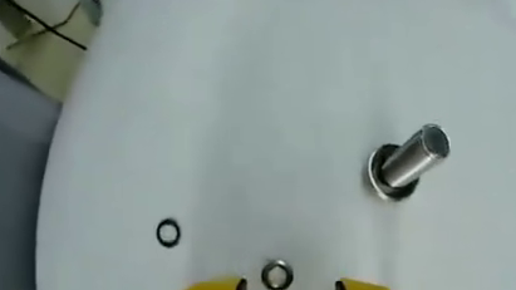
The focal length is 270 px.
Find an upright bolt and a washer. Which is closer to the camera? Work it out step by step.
Upright bolt: pixel (411, 162), depth ~ 11.5 cm
Washer: pixel (276, 275), depth ~ 14.7 cm
Depths: 11.5 < 14.7
Closer: upright bolt
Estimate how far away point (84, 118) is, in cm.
18.4
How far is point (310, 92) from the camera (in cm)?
18.4
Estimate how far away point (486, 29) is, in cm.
21.6
